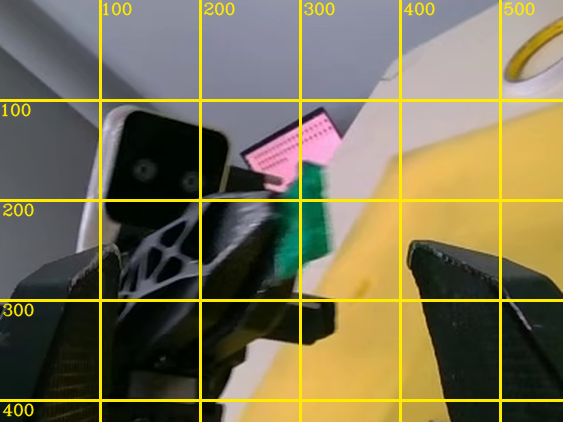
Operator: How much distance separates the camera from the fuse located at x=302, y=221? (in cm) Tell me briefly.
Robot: That's 10.2 cm.
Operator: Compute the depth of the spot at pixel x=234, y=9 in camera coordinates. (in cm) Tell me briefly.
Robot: Roughly 87.7 cm.
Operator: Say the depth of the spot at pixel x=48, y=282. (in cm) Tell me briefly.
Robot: It's 7.3 cm away.
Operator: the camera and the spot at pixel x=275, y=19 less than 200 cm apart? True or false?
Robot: true
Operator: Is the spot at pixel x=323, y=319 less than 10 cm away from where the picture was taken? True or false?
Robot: false
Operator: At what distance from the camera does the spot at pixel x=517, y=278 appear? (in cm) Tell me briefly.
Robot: Approximately 8.1 cm.
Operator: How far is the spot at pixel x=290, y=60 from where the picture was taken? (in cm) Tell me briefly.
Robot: Somewhere near 90.8 cm.
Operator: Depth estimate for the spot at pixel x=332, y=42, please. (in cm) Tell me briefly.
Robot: Roughly 84.2 cm.
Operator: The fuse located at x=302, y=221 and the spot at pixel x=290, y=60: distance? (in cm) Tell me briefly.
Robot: roughly 83.9 cm
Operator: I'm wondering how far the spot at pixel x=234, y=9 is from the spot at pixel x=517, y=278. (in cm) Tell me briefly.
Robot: It comes to 86.1 cm.
